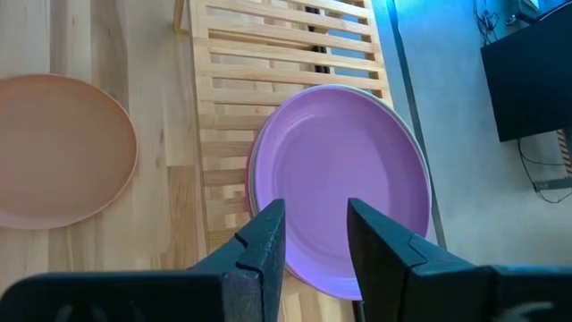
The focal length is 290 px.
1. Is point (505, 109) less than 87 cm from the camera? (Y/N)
N
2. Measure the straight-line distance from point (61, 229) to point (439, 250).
About 42 cm, straight-line.
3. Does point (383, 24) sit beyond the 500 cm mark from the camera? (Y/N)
N
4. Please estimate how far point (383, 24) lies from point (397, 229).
220 cm or so.
